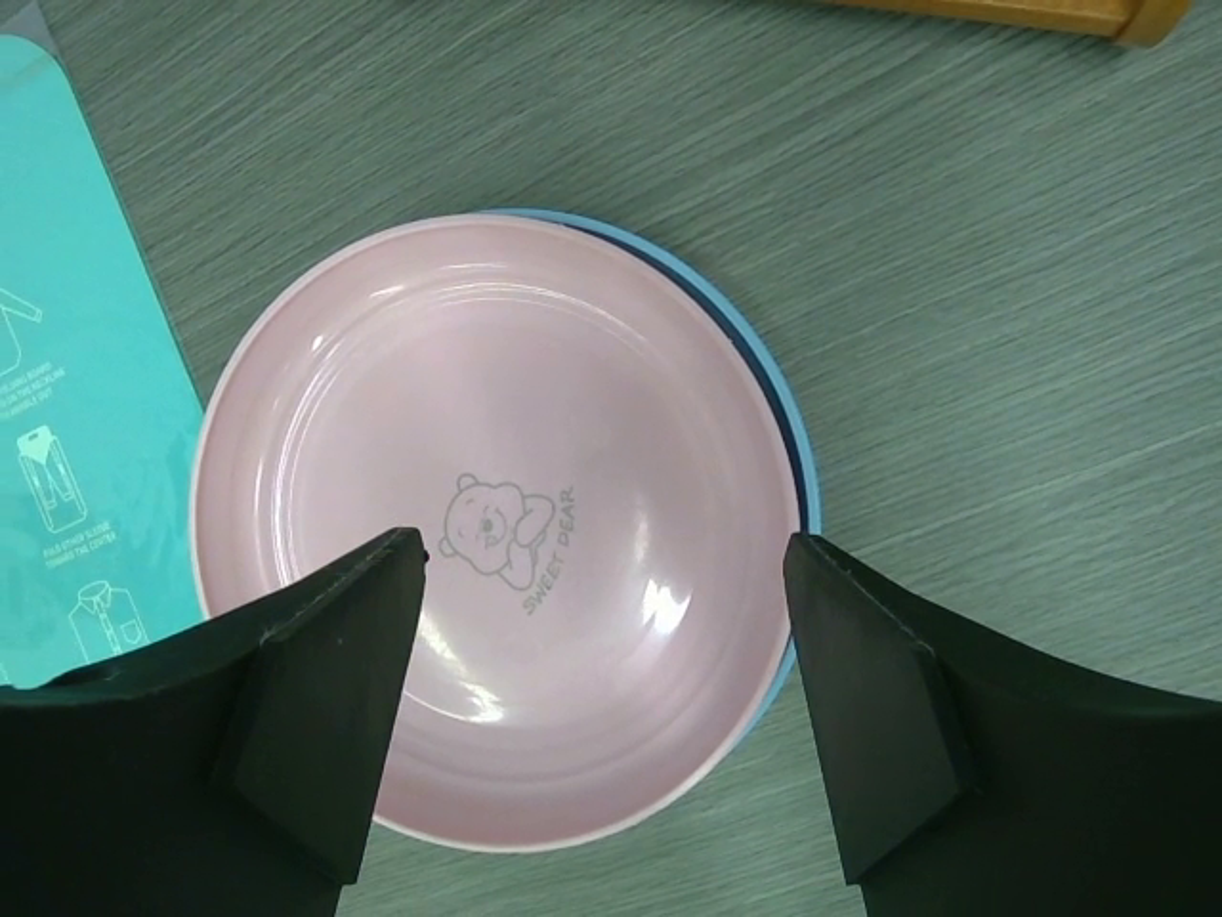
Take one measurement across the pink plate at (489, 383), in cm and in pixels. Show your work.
True size ≈ 19.3 cm
Opposite edges: (304, 275), (708, 768)
Apparent size = √((708 − 304)² + (768 − 275)²) = 637 px
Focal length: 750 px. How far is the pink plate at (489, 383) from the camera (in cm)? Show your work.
Depth = focal length × true size / apparent size = 750 × 19.3 / 637 = 22.7 cm
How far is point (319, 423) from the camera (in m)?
0.252
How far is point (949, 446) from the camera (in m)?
0.242
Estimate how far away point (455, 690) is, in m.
0.257
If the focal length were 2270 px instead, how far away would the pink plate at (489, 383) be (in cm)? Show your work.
Depth = focal length × true size / apparent size = 2270 × 19.3 / 637 = 68.8 cm
